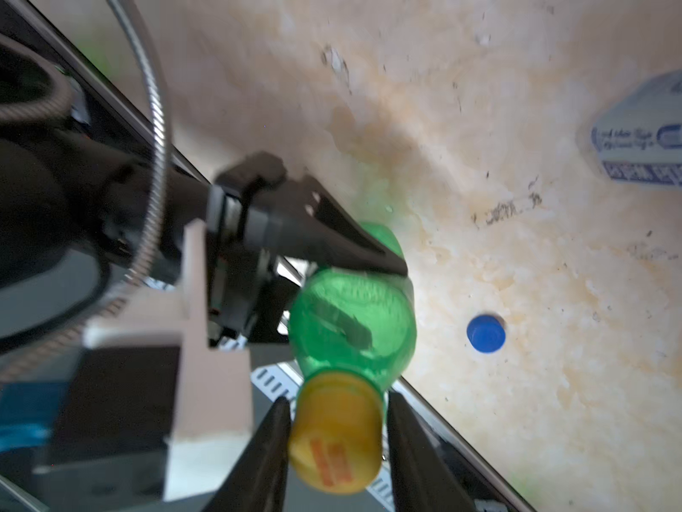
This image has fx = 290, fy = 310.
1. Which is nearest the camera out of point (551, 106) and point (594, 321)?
point (551, 106)
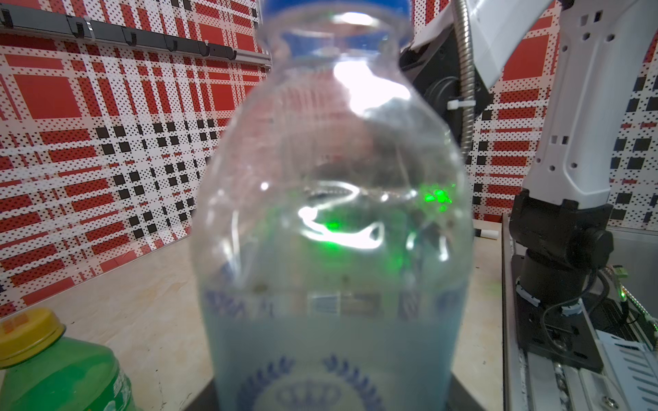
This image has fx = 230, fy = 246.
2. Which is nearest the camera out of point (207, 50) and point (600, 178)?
point (600, 178)
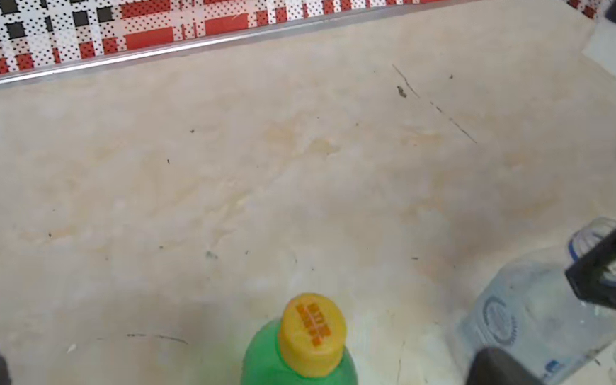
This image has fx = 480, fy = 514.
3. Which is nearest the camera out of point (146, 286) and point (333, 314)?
point (333, 314)
